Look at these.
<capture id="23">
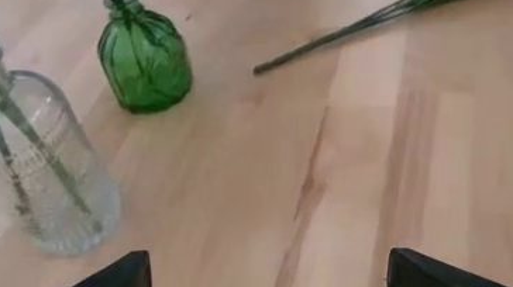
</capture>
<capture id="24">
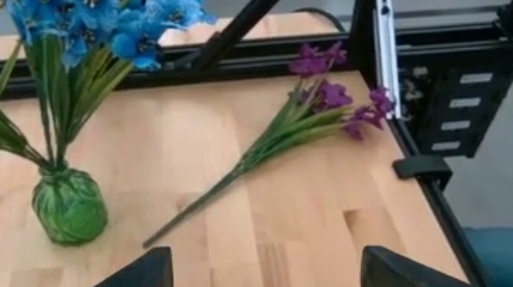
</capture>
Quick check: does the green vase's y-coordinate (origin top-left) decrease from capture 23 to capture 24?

No

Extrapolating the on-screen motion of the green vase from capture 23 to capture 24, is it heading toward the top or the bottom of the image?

The bottom

